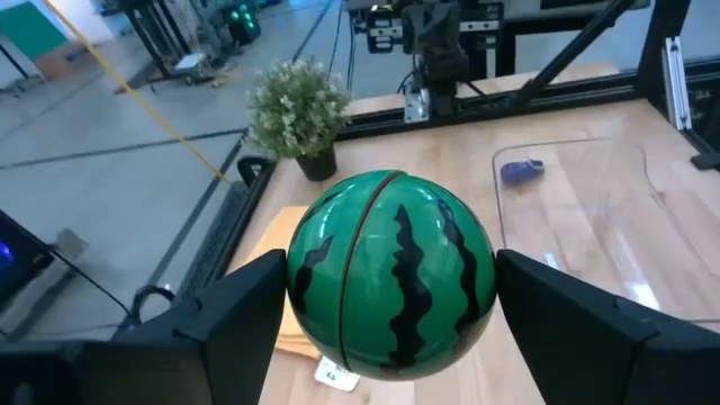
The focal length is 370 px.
How much lateral travel brings the tool tip in line with the dark-green striped round toy ball in cm?
Answer:
Left 0.3 cm
